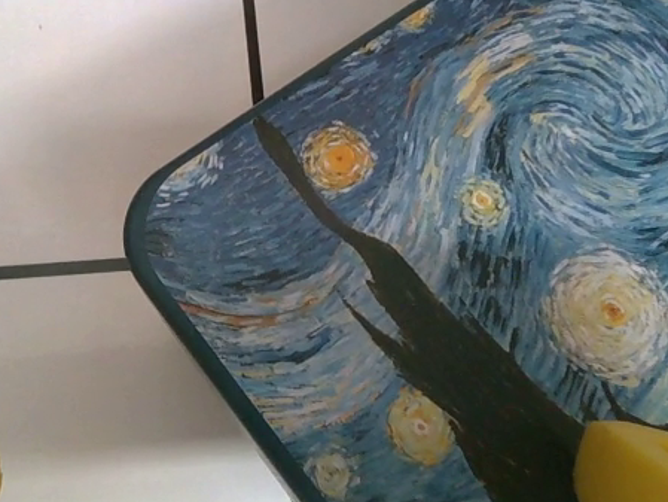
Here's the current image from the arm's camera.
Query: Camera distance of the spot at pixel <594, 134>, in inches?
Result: 4.6 in.
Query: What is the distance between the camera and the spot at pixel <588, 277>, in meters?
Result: 0.109 m.
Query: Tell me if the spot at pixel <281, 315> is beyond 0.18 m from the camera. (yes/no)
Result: No.
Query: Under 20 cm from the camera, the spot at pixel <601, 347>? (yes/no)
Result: Yes.
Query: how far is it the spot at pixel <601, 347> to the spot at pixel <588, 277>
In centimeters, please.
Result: 1.3 cm.
